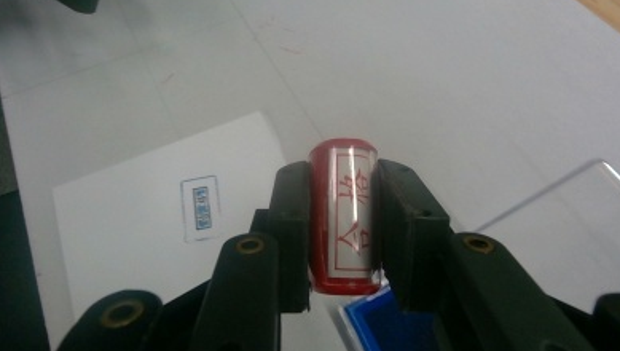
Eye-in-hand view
**Along the viewing direction, how far away is the red stamp at (x=343, y=209), in centimeters? Number only.**
9.0

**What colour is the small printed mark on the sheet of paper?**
The printed mark is blue.

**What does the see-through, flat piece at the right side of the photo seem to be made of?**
It seems to be made of clear plastic.

**I'd like the distance from the camera to the surface at (x=29, y=169). Use centimeters. Number only.**
23.5

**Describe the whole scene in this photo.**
A dark two-jawed gripper holds a small red cylindrical stamp with a label bearing red characters. Below it is a pale tabletop with a sheet of white paper carrying a small printed mark on the left. Part of an ink pad shows near the bottom, and a clear flat piece lies on the right.

**The surface at (x=77, y=3) or the surface at (x=561, y=59): which one is farther away from the camera?**
surface at (x=561, y=59)

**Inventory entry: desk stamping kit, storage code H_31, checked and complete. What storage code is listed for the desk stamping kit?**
H_31

